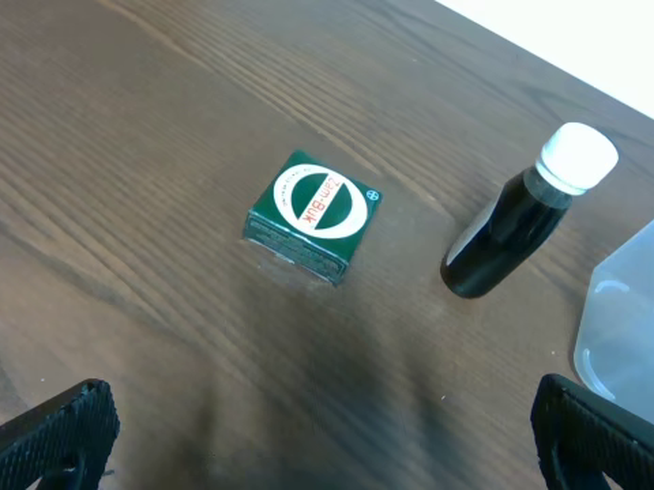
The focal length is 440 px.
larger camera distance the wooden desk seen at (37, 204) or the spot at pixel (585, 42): The spot at pixel (585, 42).
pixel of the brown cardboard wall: Not in this picture.
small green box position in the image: (311, 217)
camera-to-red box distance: Not in view.
